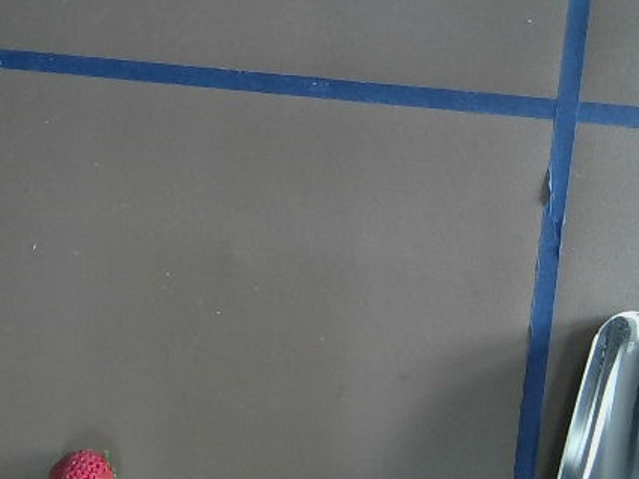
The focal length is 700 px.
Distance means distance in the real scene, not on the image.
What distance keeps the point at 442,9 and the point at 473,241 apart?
4.50 inches

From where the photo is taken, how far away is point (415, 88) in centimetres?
34.3

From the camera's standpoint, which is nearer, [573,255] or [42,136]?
[573,255]

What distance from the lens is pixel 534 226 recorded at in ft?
1.104

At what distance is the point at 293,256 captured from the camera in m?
0.345

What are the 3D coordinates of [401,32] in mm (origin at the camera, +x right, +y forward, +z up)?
(40, 345, 102)

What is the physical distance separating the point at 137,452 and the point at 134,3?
0.747 feet

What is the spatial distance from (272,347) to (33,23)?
0.679ft

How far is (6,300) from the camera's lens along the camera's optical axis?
0.356 m

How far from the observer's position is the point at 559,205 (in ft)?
1.102

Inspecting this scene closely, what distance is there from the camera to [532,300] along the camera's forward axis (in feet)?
1.100

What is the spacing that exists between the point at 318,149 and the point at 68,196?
0.130 meters

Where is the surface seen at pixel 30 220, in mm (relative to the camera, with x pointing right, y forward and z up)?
(-148, 357, 10)

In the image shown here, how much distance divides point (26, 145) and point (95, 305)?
9.0 cm

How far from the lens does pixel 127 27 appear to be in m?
0.356

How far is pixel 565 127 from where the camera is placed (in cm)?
33.7

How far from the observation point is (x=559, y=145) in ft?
1.105

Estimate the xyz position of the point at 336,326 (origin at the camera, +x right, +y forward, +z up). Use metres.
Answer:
(0.009, 0.343, -0.043)

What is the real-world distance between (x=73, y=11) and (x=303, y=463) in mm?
257
